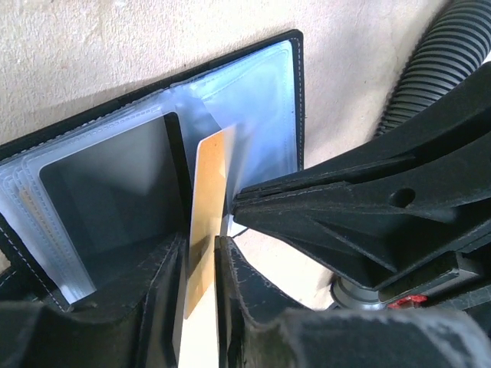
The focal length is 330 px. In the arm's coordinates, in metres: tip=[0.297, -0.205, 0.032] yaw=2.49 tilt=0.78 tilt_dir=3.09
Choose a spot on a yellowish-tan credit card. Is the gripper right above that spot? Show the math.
Yellowish-tan credit card: at (210, 192)
Where the gripper would land: (200, 239)
Error right in the picture: about 0.007 m
Error up in the picture: about 0.020 m
Picture right, in the arm's axes = (cos(yaw), sin(yaw)) = (cos(2.49), sin(2.49)) = (-0.795, 0.606)
Picture up, in the arm's axes = (-sin(yaw), cos(yaw)) = (-0.606, -0.795)
Move = error right * picture right + error up * picture up = 0.007 * (-0.795, 0.606) + 0.020 * (-0.606, -0.795) = (-0.018, -0.012) m
Target = tip + move = (0.297, -0.205) + (-0.018, -0.012) = (0.279, -0.217) m
Length of the move = sqrt((-0.018)^2 + (-0.012)^2) = 0.022 m
Lined up (within 0.02 m)? 0.022 >= 0.02, so no
